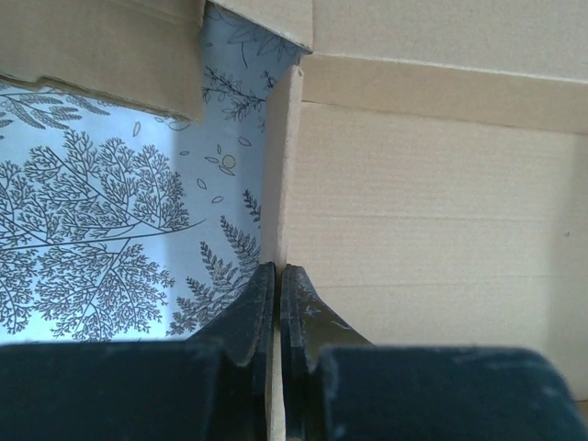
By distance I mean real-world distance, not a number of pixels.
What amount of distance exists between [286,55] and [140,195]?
0.364 feet

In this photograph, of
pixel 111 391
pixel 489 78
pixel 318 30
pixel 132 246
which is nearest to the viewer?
pixel 111 391

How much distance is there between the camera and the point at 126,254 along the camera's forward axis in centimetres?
19.7

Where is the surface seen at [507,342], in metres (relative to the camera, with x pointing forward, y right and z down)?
(0.247, 0.134, 0.077)

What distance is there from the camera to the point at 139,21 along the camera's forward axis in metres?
0.17

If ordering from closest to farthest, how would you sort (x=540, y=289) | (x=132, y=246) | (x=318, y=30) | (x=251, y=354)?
(x=251, y=354)
(x=318, y=30)
(x=132, y=246)
(x=540, y=289)

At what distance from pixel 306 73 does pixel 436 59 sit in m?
0.05

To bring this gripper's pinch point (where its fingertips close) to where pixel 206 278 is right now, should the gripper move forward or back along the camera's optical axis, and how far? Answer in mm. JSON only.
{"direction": "forward", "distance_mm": 70}

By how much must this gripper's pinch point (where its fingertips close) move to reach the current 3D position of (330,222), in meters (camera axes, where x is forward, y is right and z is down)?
(0.063, 0.023, -0.019)

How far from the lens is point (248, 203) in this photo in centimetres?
22.5

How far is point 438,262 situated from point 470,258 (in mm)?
22

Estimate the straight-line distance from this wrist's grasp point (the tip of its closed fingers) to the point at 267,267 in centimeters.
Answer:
1.5

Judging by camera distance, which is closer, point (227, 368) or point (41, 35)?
point (227, 368)

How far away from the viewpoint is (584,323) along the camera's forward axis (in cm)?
26.2

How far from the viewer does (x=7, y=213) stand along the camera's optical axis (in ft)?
0.56

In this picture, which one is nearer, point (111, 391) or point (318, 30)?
point (111, 391)

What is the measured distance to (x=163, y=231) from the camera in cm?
20.4

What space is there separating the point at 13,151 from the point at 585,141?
311 millimetres

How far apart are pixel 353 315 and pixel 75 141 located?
166 mm

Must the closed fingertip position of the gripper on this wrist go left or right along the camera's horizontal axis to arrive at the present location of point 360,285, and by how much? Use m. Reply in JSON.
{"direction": "right", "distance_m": 0.041}

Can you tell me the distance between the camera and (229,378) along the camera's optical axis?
0.134 ft

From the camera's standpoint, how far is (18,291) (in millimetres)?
176

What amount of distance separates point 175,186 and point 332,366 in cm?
18.5

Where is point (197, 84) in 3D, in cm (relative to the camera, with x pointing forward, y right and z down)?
(17.1, -4.2, -5.9)

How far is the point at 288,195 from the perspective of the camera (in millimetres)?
141

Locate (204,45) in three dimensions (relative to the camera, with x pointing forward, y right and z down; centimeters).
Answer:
(20.0, -4.5, -8.9)

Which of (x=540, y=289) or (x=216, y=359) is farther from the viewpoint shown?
(x=540, y=289)
